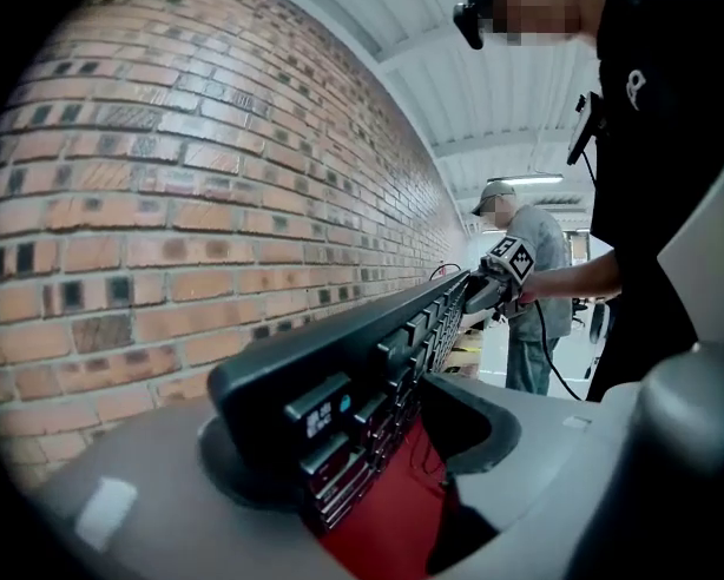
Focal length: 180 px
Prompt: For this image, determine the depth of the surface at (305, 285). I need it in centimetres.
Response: 45 cm

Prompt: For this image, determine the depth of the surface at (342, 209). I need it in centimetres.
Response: 55 cm

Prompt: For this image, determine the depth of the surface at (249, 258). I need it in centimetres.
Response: 33 cm

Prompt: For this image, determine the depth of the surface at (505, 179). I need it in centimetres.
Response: 214 cm

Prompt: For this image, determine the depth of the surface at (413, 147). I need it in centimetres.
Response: 119 cm

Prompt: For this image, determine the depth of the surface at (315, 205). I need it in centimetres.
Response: 46 cm

